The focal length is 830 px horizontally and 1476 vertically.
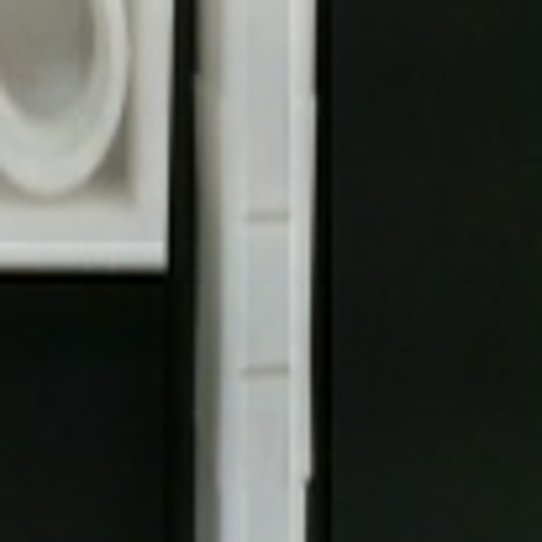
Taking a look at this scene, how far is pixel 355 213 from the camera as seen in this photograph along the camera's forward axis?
8.42 inches

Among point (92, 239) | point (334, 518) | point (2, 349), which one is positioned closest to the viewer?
point (92, 239)

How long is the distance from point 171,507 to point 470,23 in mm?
104

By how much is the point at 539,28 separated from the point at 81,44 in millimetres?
118

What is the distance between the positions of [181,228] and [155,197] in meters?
0.030

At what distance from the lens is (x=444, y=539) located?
0.235 meters

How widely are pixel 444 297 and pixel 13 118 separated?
0.115 metres

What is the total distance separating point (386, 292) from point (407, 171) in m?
0.018

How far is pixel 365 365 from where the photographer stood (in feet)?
0.724

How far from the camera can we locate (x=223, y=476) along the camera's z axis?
7.42 inches

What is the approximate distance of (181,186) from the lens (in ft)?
0.661

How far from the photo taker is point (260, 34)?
0.178m

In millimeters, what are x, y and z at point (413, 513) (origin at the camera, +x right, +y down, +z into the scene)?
(39, 37, 231)

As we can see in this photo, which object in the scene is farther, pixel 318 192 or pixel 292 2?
pixel 318 192

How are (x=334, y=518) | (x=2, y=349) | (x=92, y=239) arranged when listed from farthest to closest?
1. (x=334, y=518)
2. (x=2, y=349)
3. (x=92, y=239)

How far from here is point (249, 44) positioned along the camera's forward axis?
0.177 m

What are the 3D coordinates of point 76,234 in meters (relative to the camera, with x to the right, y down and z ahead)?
(-0.040, -0.004, 0.170)

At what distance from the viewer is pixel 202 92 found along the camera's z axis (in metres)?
0.191

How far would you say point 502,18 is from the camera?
218mm

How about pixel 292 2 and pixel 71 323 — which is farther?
pixel 71 323

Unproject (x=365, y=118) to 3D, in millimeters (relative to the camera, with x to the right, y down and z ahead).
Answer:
(24, -22, 211)

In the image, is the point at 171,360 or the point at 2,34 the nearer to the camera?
the point at 2,34
